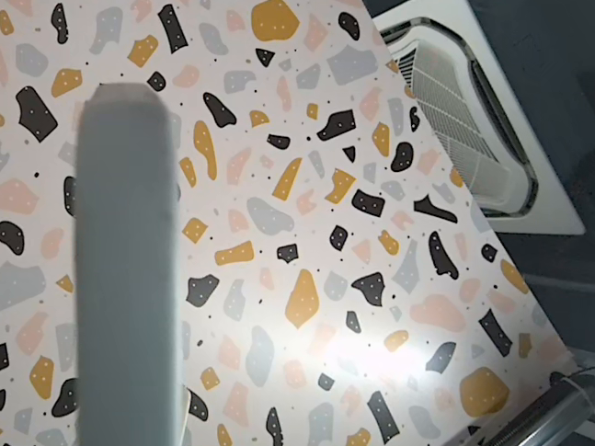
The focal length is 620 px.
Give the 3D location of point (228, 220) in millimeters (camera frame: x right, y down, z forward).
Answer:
(-87, -2, 751)

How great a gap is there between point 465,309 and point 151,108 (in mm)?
871

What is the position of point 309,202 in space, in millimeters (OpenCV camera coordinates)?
(6, -24, 805)

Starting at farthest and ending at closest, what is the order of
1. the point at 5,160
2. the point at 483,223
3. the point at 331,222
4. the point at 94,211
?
the point at 483,223 → the point at 331,222 → the point at 5,160 → the point at 94,211

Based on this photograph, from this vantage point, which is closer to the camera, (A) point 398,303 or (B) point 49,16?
(B) point 49,16

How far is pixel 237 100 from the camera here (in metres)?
0.758

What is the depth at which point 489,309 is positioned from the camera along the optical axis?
0.917 meters

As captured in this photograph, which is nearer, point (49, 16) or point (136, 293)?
point (136, 293)

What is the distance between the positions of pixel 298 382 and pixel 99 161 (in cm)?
74.8

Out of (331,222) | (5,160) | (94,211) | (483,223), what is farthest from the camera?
(483,223)

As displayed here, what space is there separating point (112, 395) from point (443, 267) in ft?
2.787

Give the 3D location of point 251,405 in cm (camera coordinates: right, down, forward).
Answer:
(-6.2, 19.5, 75.8)

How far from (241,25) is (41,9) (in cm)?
24.9

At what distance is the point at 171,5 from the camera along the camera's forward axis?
0.710 meters

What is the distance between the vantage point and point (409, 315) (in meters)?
0.864

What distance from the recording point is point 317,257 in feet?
2.652

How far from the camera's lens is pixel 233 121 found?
755mm

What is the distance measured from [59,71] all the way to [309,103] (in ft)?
1.050

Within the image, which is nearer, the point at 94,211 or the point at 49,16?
the point at 94,211

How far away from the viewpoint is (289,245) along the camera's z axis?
0.790 metres

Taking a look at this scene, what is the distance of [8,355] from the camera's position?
2.048 feet

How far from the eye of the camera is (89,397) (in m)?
0.065
